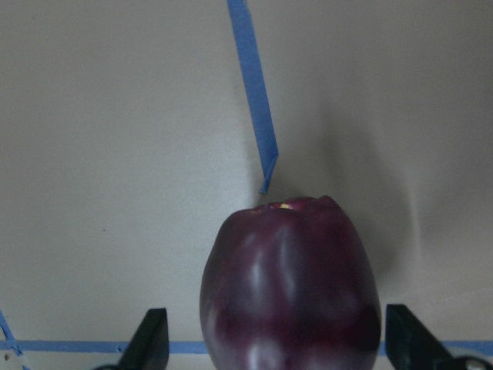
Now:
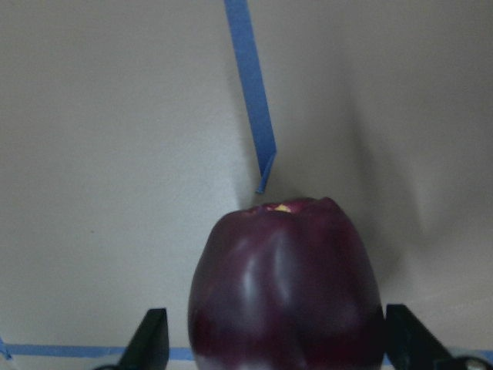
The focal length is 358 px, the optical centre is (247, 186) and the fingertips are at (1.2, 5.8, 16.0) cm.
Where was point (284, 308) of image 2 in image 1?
[290, 297]
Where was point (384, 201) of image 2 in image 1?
[379, 199]
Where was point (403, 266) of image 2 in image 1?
[397, 260]
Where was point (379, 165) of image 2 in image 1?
[374, 166]
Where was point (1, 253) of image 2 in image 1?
[13, 252]
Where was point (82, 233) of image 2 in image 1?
[94, 232]
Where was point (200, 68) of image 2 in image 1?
[208, 77]
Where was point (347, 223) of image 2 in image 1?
[345, 219]
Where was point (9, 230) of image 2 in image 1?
[22, 230]
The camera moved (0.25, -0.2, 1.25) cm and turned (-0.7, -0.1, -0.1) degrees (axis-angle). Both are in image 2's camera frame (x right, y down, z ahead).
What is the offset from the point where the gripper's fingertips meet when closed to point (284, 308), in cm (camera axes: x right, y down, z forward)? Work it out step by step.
Same point in image 1: (290, 297)
Lens distortion: small
Corrected for the turn = (290, 297) rotated by (0.7, 0.1, 0.1) degrees = (290, 292)
Disparity in y = 292 − 308 = -16 px
Pixels from centre = 292 − 186 = 106 px
Depth = (focal length × move down − pixels from centre × move ahead) / disparity = (358 × (-0.2) − 106 × 1.25) / (-16) = (-71.6 − 132.5) / (-16) = -204.1 / (-16) = 12.8 cm
Right of the camera = (x − centre x) × depth / focal length = (284 − 247) × 12.8 / 358 = 1.3 cm
Down from the camera = (y − centre y) × depth / focal length = (308 − 186) × 12.8 / 358 = 4.4 cm
Offset = (right, down, depth) − fingertips = (1.3, 4.4, 12.8) − (1.2, 5.8, 16.0) = (0.1, -1.4, -3.2) cm
Between the fingers? maybe
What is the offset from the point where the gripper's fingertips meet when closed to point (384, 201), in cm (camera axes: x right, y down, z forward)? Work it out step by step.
Same point in image 1: (379, 199)
Lens distortion: small
Corrected for the turn = (379, 199) rotated by (0.7, 0.1, 0.1) degrees = (380, 195)
Disparity in y = 195 − 201 = -6 px, too small to triangulate
Depth by eye ≈ 16.0 cm
Right of the camera = (x − centre x) × depth / focal length = (384 − 247) × 16.0 / 358 = 6.1 cm
Down from the camera = (y − centre y) × depth / focal length = (201 − 186) × 16.0 / 358 = 0.7 cm
Offset = (right, down, depth) − fingertips = (6.1, 0.7, 16.0) − (1.2, 5.8, 16.0) = (4.9, -5.1, 0.0) cm
Between the fingers? no
